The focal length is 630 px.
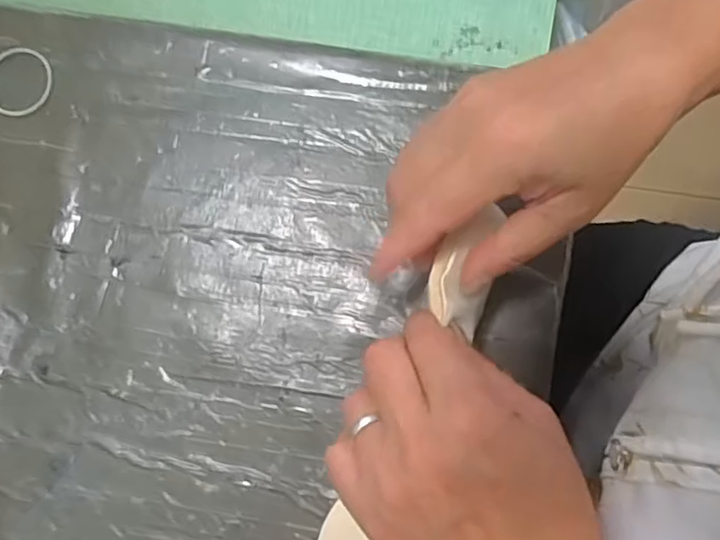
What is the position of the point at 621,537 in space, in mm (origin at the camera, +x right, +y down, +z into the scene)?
(103, 105, 250)

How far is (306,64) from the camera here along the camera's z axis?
1.208 feet

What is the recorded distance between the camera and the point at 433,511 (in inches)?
8.83

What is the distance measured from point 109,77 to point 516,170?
262 millimetres

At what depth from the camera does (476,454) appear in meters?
0.221

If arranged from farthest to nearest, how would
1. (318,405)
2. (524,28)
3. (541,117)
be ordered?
(524,28)
(318,405)
(541,117)

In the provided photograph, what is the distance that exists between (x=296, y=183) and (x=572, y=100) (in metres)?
0.175

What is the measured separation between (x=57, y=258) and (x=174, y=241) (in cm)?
6.9

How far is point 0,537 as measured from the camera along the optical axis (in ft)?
1.159

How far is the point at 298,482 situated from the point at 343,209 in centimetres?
15.3

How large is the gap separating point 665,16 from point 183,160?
26.2 centimetres

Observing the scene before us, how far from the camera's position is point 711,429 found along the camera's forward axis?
0.227 m

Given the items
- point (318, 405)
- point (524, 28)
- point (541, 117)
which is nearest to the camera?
point (541, 117)

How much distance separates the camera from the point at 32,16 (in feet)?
1.251

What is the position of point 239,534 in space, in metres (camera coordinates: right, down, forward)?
(-0.065, 0.143, 0.345)

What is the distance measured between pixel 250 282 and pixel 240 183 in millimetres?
59

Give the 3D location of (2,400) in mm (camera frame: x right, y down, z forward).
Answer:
(-203, 74, 361)

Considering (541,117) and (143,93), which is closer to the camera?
(541,117)

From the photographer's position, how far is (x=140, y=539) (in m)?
0.351

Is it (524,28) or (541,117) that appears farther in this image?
(524,28)

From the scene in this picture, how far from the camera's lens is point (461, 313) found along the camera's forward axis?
0.941 feet

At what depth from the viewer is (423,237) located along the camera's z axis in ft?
0.853

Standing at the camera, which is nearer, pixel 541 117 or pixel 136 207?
pixel 541 117
